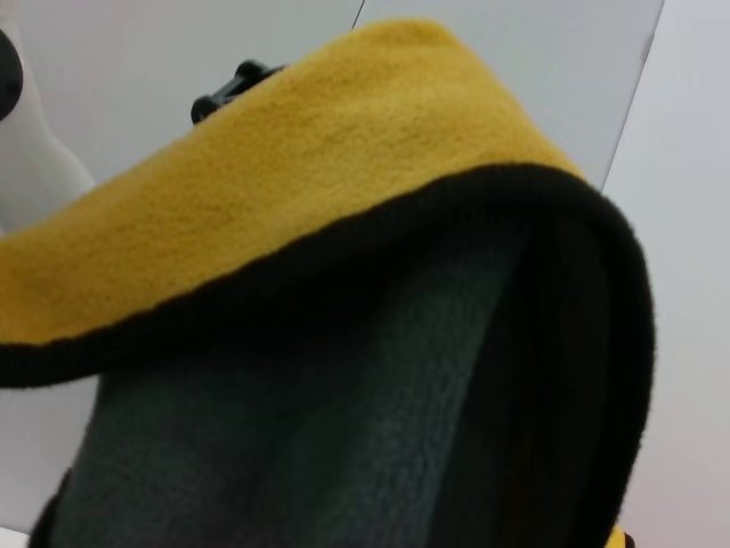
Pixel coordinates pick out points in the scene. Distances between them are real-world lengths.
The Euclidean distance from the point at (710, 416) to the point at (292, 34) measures 55.1 cm.
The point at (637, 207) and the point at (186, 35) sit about 54.5 cm from each other.
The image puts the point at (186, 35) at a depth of 68.4 cm.
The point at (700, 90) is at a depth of 84.1 cm.
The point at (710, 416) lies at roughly 62.4 cm from the camera.
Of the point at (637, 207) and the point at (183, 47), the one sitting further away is the point at (637, 207).
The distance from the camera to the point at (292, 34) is 73.0 cm.
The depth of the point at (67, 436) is 64.1 cm.
